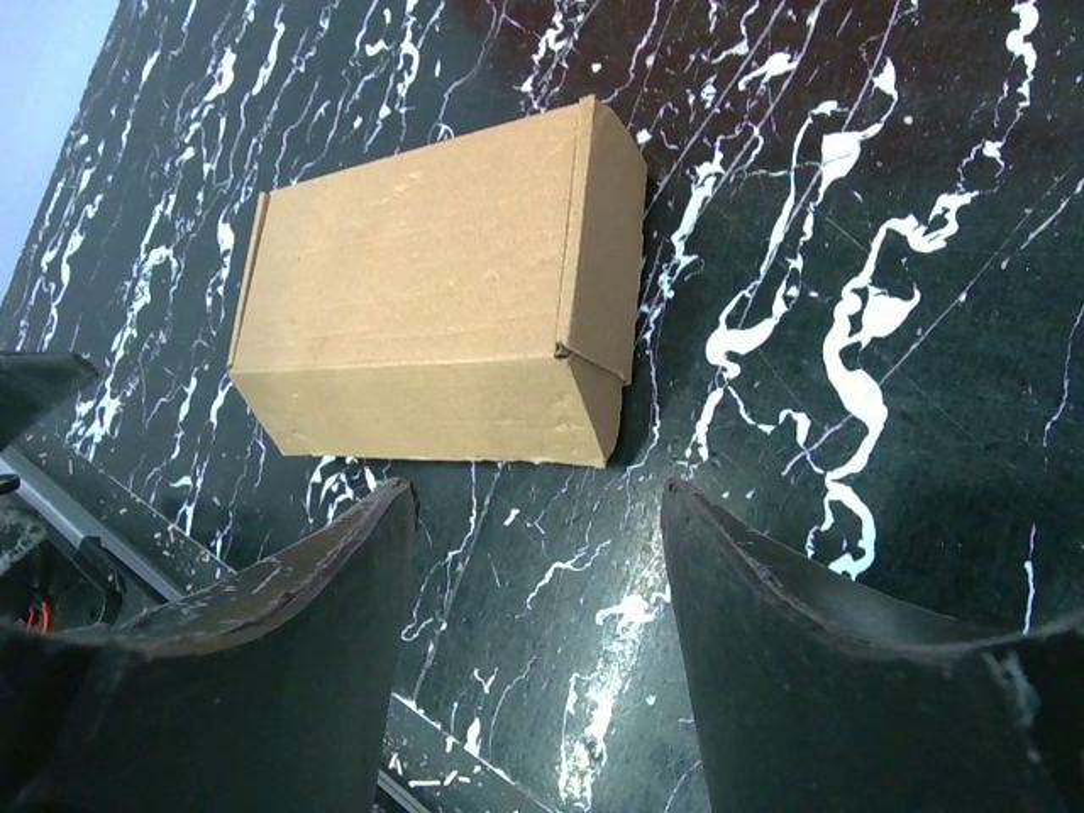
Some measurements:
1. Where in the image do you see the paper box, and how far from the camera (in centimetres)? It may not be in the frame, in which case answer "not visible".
column 425, row 288, 25 cm
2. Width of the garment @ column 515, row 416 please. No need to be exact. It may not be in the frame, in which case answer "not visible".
not visible
